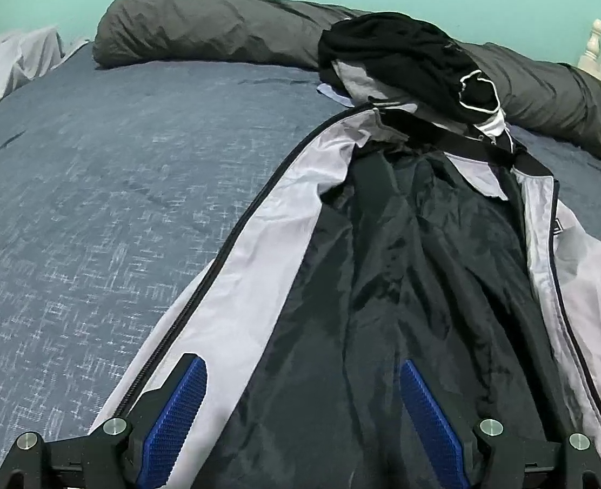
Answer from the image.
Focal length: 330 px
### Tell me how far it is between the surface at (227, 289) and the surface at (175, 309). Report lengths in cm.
3.8cm

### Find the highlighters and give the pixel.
I can't spot any highlighters.

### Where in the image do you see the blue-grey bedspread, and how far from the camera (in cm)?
(47, 235), 25.4cm

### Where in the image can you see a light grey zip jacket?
(279, 245)

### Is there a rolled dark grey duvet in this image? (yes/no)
Yes

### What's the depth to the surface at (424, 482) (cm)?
14.0cm

